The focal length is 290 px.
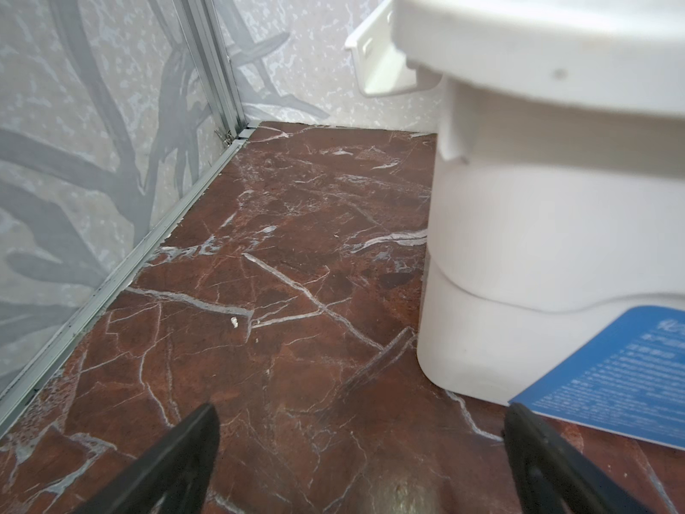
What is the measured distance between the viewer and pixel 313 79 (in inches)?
15.78

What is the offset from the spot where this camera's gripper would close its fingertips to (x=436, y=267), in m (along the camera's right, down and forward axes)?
(0.026, -0.047, 0.002)

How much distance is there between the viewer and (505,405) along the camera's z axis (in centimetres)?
15.2

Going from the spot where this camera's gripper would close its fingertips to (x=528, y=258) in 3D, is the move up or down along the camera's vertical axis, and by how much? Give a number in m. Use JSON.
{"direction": "up", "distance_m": 0.050}

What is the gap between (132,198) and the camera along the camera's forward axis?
331 mm

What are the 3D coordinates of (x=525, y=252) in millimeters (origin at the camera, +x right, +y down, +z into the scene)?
(46, -1, 68)

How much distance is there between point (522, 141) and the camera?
51mm

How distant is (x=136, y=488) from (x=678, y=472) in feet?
0.766

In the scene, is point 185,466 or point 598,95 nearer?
point 598,95

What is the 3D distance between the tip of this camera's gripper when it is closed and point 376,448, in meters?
0.077

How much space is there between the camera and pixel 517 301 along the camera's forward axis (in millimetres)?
84

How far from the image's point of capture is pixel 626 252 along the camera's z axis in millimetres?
59

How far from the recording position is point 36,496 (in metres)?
0.156

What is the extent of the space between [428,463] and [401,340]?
0.065 metres

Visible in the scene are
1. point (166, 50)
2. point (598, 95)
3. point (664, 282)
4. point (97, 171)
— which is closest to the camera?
point (598, 95)

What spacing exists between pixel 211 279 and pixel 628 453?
11.17 inches

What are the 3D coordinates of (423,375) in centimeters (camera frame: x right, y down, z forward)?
(5.1, 6.9, 17.7)

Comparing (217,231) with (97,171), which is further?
(97,171)

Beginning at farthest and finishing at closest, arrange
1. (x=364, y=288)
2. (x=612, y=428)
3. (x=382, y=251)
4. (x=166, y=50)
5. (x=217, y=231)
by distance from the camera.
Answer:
1. (x=166, y=50)
2. (x=217, y=231)
3. (x=382, y=251)
4. (x=364, y=288)
5. (x=612, y=428)

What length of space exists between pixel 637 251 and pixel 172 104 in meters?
0.444

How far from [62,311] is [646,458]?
1.421 ft

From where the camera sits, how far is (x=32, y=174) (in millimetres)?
246

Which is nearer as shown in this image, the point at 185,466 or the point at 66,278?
the point at 185,466

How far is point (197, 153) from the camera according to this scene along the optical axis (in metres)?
0.413

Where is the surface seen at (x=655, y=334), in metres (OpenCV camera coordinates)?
(0.090, 0.021, 0.076)

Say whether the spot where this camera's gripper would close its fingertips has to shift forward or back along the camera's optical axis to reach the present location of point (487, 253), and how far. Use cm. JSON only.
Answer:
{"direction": "back", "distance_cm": 2.0}

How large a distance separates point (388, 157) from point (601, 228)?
29.7cm
